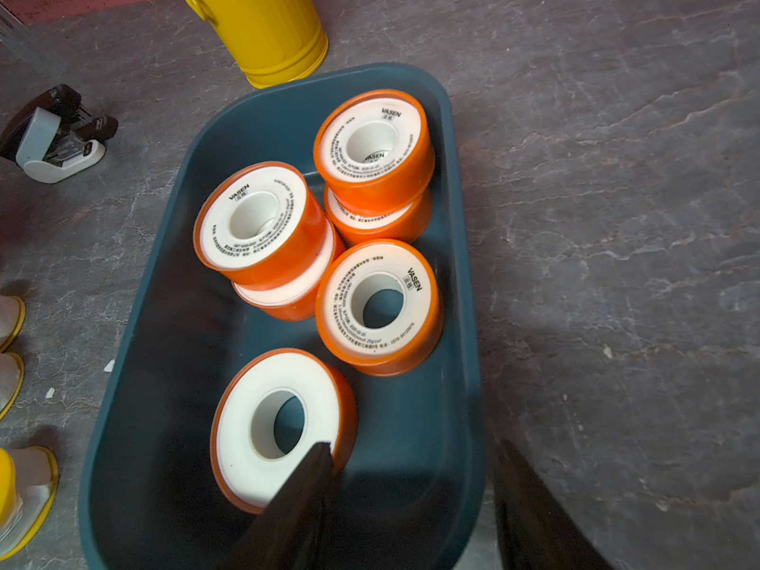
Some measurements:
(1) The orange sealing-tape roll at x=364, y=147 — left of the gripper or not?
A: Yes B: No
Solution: A
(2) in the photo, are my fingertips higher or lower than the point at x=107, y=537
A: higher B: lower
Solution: A
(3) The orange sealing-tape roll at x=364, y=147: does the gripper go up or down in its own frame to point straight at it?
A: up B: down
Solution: A
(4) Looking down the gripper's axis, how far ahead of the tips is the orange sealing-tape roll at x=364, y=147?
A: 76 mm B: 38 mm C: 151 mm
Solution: C
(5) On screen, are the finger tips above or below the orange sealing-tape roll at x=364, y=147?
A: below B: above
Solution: A
